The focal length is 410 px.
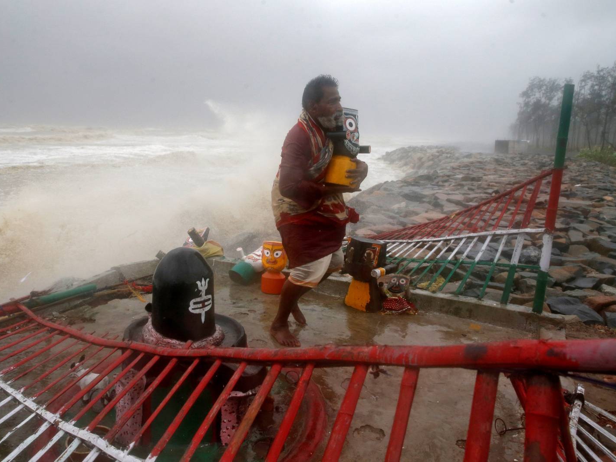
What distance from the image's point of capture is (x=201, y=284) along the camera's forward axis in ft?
7.48

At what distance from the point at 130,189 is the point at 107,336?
1212cm

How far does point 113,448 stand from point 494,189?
13214 millimetres

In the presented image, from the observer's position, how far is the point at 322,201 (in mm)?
2897

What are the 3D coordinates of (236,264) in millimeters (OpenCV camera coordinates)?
(-821, 384, 4687)

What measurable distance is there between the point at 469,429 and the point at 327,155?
6.76ft

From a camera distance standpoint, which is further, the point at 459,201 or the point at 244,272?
the point at 459,201

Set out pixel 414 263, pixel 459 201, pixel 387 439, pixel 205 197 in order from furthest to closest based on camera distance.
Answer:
1. pixel 205 197
2. pixel 459 201
3. pixel 414 263
4. pixel 387 439

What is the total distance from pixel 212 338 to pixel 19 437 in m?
1.07

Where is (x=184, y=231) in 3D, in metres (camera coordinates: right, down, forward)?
(-3.45, 0.02, 11.39)

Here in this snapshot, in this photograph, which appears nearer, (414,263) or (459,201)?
(414,263)

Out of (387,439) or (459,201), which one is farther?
(459,201)

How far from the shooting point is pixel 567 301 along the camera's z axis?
4.67 m

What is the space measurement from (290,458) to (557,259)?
6310 millimetres

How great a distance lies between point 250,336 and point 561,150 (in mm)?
2692

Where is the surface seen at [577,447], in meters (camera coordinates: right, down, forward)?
(1.23, 0.99, 1.92)

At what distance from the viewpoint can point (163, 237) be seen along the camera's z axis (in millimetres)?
10718

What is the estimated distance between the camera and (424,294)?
4.00 m

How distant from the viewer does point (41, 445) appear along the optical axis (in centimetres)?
193

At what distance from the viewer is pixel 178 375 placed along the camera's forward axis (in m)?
2.53

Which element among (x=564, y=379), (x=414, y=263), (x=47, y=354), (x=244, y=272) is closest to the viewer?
(x=564, y=379)

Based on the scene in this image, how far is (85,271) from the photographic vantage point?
8.43 m

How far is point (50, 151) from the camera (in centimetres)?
2574
